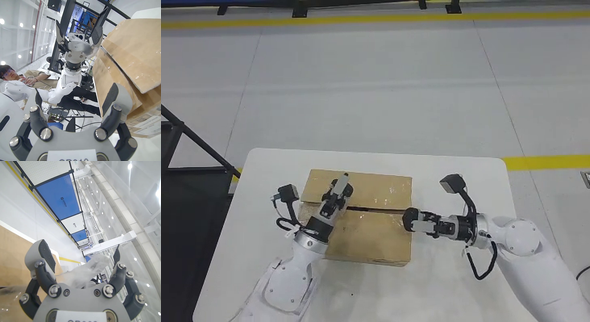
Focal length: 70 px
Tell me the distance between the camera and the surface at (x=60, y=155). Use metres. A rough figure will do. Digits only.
0.04

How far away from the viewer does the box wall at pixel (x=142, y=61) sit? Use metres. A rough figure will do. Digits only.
0.13

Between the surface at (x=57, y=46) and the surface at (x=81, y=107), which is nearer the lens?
surface at (x=57, y=46)

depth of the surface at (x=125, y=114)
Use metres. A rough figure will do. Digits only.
0.08

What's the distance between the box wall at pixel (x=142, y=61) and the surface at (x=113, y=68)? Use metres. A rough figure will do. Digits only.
0.08

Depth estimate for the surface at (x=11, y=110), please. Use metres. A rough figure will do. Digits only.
0.32

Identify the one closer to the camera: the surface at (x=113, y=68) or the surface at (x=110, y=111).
surface at (x=110, y=111)

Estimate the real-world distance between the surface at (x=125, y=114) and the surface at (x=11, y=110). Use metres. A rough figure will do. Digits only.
0.47

